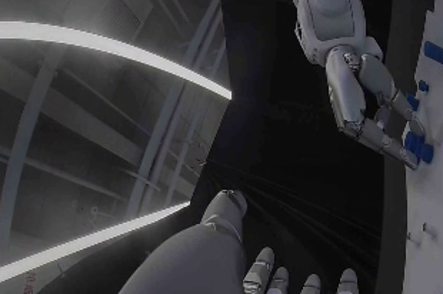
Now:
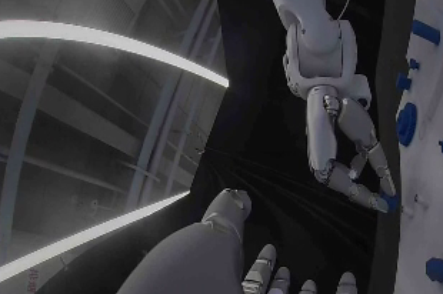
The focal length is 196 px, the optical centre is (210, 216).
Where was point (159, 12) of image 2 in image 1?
[164, 21]
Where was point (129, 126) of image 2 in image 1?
[131, 134]
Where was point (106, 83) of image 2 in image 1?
[110, 90]
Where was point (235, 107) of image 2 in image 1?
[237, 119]
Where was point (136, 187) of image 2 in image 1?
[136, 195]
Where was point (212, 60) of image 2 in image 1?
[215, 72]
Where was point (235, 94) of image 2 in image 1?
[237, 106]
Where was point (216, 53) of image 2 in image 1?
[219, 65]
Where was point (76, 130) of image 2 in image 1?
[78, 135]
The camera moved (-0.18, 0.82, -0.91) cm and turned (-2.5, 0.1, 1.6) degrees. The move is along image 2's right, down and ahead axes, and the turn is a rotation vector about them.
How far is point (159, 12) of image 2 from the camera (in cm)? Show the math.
In image 1: (164, 21)
Lens distortion: too large to triangulate
Depth by eye ≈ 208.6 cm
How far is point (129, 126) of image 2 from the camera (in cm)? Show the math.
In image 1: (131, 134)
Lens distortion: too large to triangulate
Depth by eye ≈ 232.5 cm
